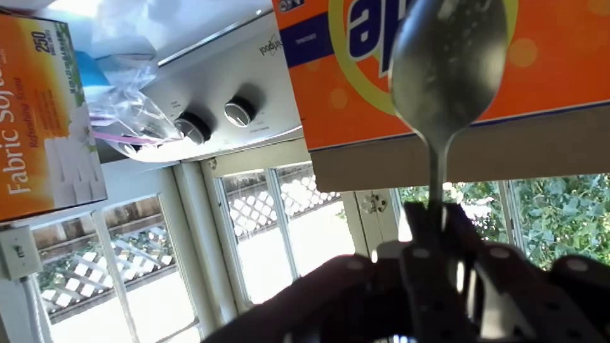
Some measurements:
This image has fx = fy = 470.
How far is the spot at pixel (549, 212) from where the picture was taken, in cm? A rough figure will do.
140 centimeters
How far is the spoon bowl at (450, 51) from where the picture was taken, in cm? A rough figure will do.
14 centimeters
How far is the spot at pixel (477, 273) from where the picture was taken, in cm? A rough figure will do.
12 centimeters
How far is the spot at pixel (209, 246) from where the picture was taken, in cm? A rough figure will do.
178 centimeters
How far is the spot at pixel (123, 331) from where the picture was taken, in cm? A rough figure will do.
214 centimeters
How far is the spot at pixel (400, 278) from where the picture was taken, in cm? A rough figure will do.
12 centimeters
